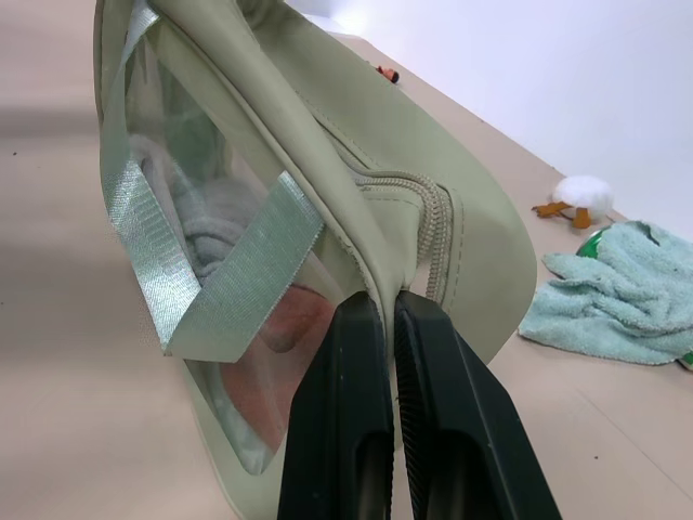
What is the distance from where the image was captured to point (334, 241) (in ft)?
0.342

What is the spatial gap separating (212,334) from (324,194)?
6.8cm

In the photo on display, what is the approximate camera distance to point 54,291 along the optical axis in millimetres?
233

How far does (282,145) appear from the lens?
0.110m

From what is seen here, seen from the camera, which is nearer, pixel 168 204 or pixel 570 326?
pixel 168 204

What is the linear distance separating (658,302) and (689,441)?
0.337ft

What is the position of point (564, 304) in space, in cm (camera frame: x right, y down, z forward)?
(18.7, 3.8, 35.2)

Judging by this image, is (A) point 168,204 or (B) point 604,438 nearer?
(A) point 168,204

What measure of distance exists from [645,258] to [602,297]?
0.054 metres

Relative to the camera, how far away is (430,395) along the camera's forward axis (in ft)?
0.212

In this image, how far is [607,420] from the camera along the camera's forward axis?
29.0cm

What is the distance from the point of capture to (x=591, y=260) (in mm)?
395

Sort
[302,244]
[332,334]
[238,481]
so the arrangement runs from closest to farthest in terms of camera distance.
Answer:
[332,334] < [302,244] < [238,481]

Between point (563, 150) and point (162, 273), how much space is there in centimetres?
60.6

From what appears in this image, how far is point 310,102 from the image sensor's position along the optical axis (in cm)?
15.9

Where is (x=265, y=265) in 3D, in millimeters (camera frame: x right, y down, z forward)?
(-21, 2, 119)

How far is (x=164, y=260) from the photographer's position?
0.579 feet

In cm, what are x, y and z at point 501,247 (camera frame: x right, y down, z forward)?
(4.8, -0.3, 12.5)

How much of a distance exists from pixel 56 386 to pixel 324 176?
17.7 centimetres

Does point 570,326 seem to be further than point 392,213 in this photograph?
Yes

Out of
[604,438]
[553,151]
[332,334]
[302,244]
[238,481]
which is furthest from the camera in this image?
[553,151]

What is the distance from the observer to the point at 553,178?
601mm

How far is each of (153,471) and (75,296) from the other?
0.363ft
